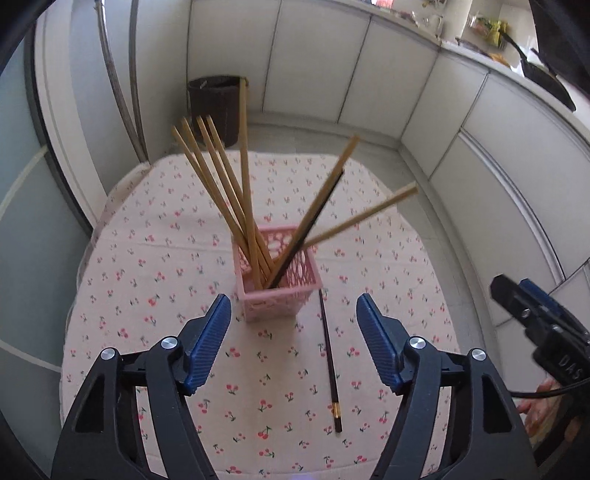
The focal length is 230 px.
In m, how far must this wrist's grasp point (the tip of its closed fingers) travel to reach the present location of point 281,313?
0.14

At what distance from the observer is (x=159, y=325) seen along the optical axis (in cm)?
23.9

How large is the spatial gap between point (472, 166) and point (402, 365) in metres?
0.95

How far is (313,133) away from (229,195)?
3.615 feet

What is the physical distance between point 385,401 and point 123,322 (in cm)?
36.3

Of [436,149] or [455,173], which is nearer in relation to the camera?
[455,173]

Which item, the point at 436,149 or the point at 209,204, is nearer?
the point at 209,204

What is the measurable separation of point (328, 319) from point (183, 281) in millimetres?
203

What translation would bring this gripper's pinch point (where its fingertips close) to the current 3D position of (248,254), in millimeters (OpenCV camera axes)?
(-46, -21, 94)

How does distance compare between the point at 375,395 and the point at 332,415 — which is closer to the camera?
the point at 332,415

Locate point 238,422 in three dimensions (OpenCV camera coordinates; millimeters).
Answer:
(-64, 204, 190)

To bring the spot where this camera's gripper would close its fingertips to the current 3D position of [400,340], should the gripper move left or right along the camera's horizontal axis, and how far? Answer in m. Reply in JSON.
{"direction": "right", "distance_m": 0.042}

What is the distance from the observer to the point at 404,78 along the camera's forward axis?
33.24 inches

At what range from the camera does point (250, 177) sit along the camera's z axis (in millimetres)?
420

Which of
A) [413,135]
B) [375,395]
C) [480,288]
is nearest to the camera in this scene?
[375,395]

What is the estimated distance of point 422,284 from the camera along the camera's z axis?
353mm

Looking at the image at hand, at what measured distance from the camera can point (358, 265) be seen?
351mm

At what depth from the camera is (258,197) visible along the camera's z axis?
39.1 cm

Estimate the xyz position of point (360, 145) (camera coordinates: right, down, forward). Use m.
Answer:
(0.369, -0.544, 1.176)

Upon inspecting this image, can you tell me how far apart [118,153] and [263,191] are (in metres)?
0.48

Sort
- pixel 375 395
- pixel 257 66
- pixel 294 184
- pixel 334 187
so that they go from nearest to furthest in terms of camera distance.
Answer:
pixel 334 187 < pixel 375 395 < pixel 294 184 < pixel 257 66

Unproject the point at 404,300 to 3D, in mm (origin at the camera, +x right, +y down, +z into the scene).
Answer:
(177, 95, 328)

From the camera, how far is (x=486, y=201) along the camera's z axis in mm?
604

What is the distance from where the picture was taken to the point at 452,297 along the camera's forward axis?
2.204 ft

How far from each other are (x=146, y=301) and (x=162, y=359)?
24.7 centimetres

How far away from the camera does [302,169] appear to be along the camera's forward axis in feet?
1.52

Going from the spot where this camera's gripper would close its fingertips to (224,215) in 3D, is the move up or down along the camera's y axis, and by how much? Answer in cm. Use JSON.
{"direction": "up", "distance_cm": 5.8}
